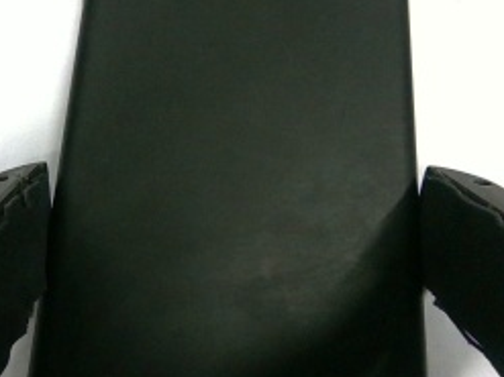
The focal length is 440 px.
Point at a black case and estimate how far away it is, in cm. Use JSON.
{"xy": [231, 308], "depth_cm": 7.9}
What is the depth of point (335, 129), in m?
0.09
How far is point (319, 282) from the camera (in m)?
0.08
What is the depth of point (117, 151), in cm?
8.7
